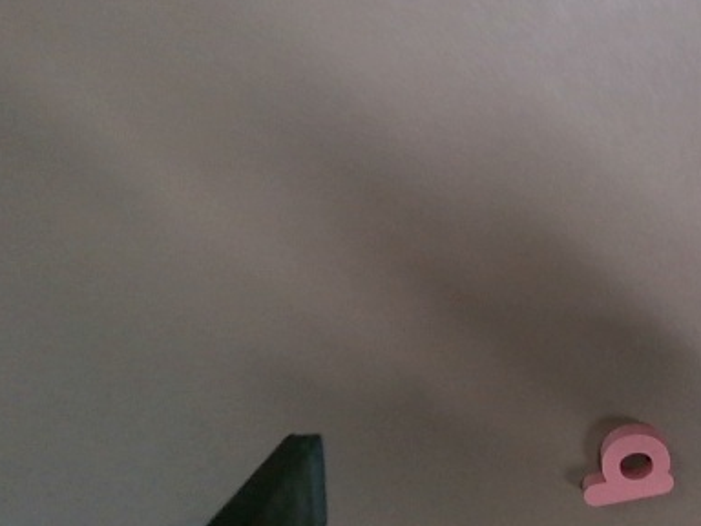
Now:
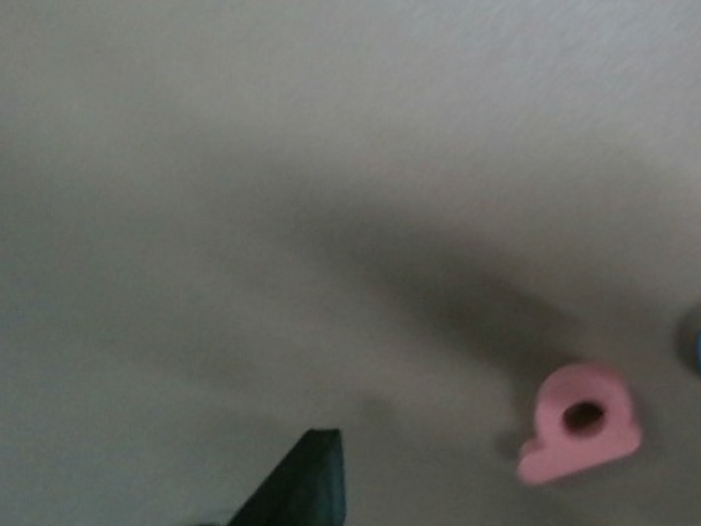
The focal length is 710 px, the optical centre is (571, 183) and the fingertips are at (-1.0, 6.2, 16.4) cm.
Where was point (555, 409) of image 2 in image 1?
[615, 455]
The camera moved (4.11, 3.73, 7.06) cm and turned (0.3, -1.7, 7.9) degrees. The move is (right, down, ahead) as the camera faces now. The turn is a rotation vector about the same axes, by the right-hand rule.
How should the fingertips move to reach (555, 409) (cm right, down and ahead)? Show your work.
Match in image 1: (615, 455)
Lens distortion: small
With the camera's turn undone = (615, 455) rotated by (-0.3, 1.7, -7.9) degrees = (674, 450)
Disparity in x = 674 − 555 = 119 px
Pixels from centre = 674 − 571 = 103 px
Depth = (focal length × move right − pixels from centre × move ahead) ÷ disparity = (710 × 4.11 − 103 × 7.06) ÷ 119 = (2918.1 − 727.18) ÷ 119 = 2190.92 ÷ 119 = 18.4 cm
Right of the camera = (x − centre x) × depth ÷ focal length = (555 − 571) × 18.4 ÷ 710 = -0.4 cm
Down from the camera = (y − centre y) × depth ÷ focal length = (409 − 183) × 18.4 ÷ 710 = 5.9 cm
Offset = (right, down, depth) − fingertips = (-0.4, 5.9, 18.4) − (-1.0, 6.2, 16.4) = (0.6, -0.3, 2.0) cm
Between the fingers? no
